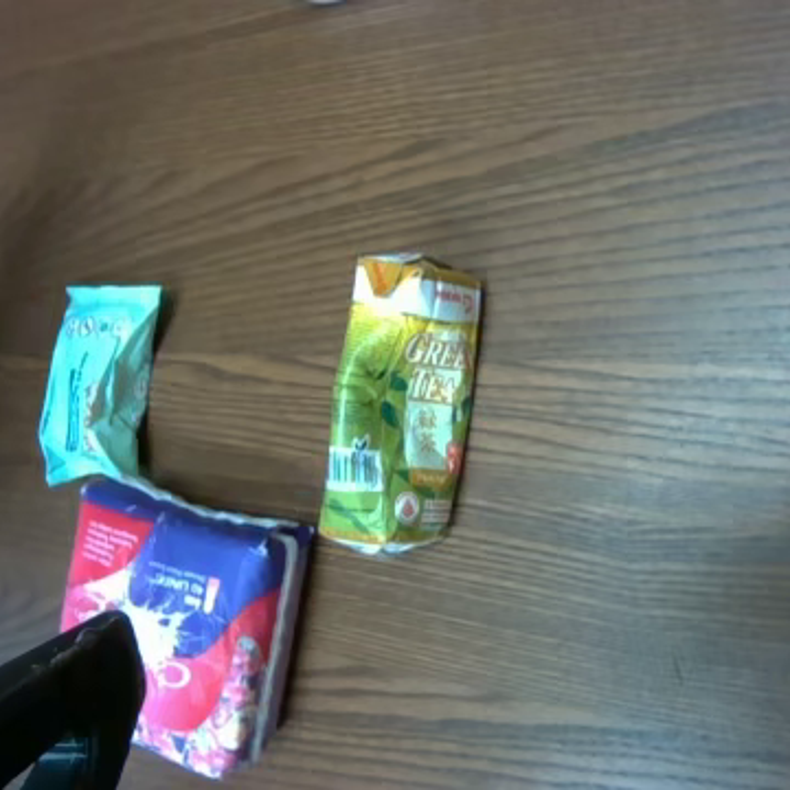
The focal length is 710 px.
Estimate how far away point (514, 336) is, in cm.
35.9
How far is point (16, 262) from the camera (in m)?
0.511
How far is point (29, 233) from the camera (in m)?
0.508
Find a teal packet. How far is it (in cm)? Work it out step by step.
Location: (99, 374)
Endpoints: (48, 378), (146, 391)
Apparent size = sqrt((146 - 48)^2 + (391 - 378)^2) = 99 px
Real size: about 6.3 cm
Depth = focal length * real size / apparent size = 710 * 6.3 / 99 = 45.2 cm
